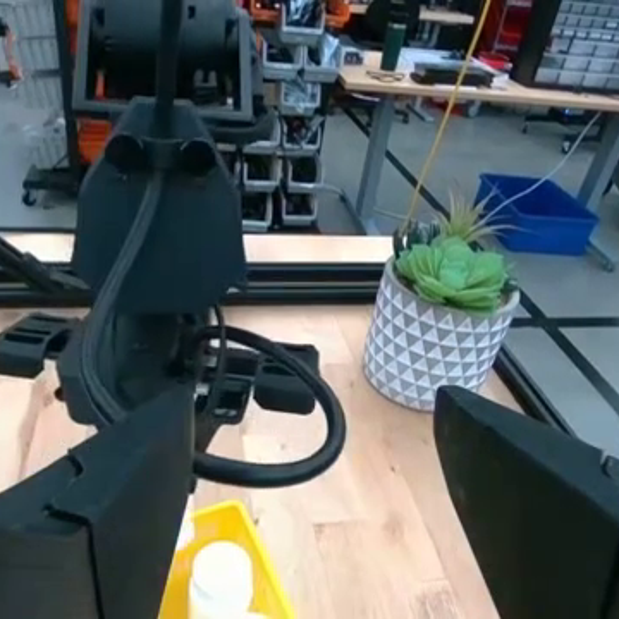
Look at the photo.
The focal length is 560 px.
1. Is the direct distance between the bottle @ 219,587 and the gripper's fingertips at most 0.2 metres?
No
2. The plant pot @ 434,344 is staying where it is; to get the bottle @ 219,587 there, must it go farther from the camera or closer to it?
Farther
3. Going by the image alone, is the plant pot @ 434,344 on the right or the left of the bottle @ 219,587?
Right
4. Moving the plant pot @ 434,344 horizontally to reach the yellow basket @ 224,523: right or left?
Left
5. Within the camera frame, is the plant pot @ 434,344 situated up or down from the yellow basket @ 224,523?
Up
